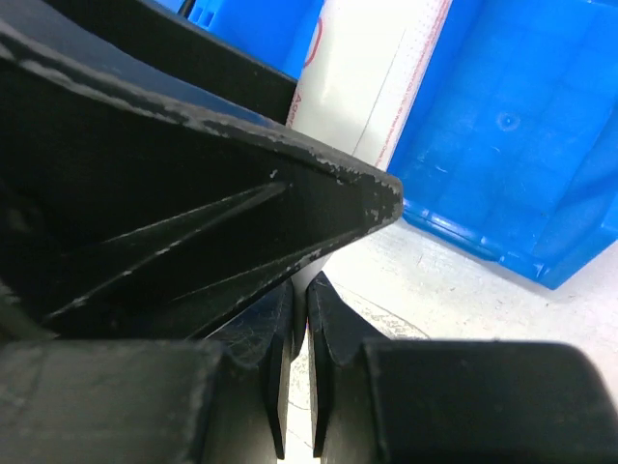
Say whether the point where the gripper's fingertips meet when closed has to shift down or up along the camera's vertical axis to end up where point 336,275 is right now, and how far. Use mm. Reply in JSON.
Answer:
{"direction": "down", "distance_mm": 23}

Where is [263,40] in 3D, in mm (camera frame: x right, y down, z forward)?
(-39, -169, 336)

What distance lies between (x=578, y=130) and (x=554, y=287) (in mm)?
137

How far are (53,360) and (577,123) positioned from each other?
0.366m

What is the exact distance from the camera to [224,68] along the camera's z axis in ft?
0.357

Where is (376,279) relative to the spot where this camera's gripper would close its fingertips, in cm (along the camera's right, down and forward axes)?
(6.4, 2.5, 18.8)

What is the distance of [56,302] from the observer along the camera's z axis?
0.067 m

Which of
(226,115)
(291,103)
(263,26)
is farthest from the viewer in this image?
(263,26)

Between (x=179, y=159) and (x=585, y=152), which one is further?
(x=585, y=152)

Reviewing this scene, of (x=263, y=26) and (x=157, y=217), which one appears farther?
(x=263, y=26)

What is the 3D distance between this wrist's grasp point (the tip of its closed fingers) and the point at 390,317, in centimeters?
20.5

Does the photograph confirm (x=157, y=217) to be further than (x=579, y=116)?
No

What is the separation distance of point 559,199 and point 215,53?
0.965ft

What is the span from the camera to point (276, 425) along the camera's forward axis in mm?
70

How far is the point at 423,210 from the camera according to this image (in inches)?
10.92

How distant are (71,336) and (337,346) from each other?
0.164ft

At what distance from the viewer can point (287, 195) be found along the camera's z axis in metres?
0.078

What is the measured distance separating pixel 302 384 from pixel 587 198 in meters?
0.267

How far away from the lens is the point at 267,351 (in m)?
0.072

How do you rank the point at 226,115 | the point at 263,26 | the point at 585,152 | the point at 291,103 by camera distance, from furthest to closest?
1. the point at 263,26
2. the point at 585,152
3. the point at 291,103
4. the point at 226,115

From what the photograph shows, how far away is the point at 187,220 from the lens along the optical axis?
73 mm

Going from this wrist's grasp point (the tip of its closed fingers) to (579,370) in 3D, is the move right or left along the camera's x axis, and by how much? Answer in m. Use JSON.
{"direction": "right", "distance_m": 0.026}

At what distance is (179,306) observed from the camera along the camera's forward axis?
0.085 m

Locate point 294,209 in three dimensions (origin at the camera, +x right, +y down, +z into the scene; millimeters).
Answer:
(-3, -4, 80)

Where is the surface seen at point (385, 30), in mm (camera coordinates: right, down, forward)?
(19, -49, 92)

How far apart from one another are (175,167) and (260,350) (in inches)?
1.45

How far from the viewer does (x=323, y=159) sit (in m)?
0.075
